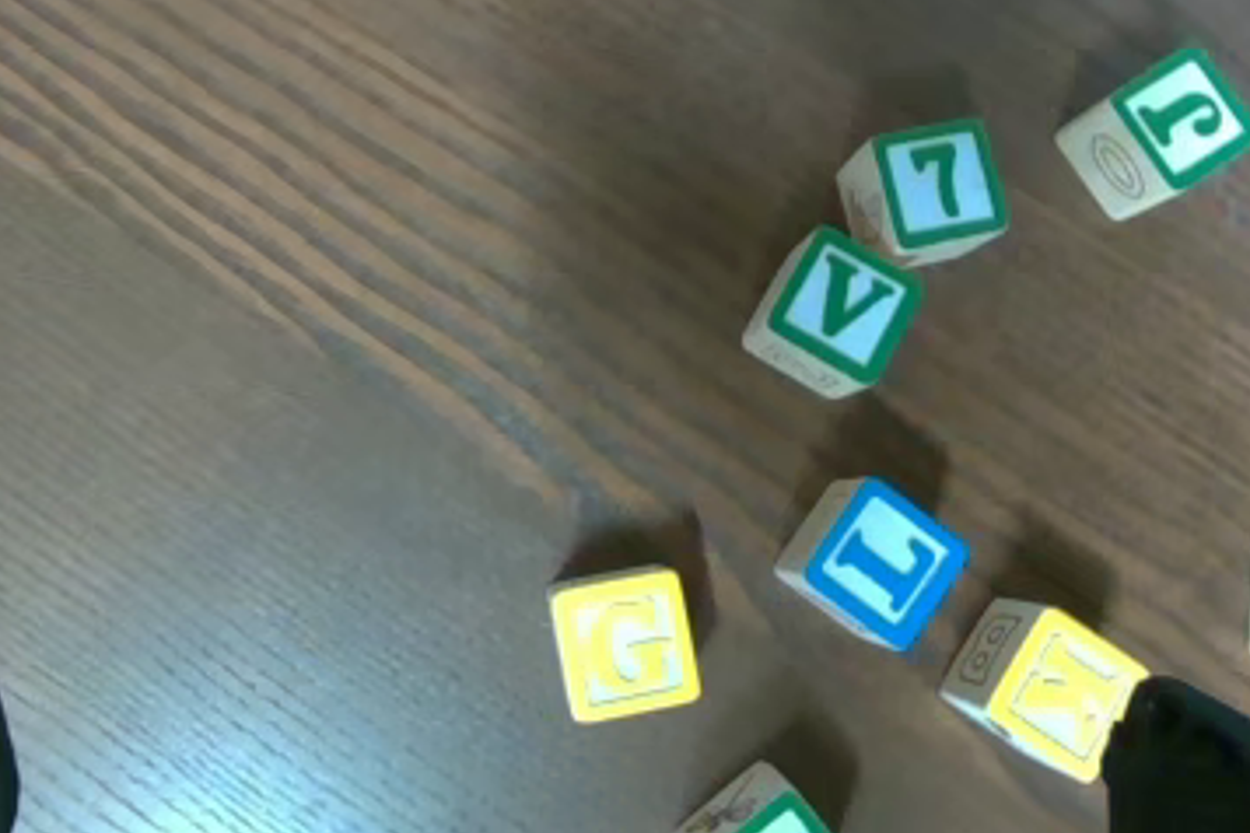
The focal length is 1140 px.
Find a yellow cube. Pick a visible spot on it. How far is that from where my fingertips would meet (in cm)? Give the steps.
Where the fingertips would meet: at (540, 747), depth ≈ 9.5 cm
Yellow cube: at (617, 610), depth ≈ 26.3 cm
Forward = object depth − fingertip depth = 26.3 − 9.5 = 16.8 cm
Right of the fingertips ≈ 1.6 cm
Down from the fingertips ≈ 2.8 cm
Distance = √(forward² + right² + down²) = √(16.8² + 1.6² + 2.8²) = 17.1 cm
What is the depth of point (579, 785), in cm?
28.5
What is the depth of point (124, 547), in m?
0.290
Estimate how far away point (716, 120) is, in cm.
31.3
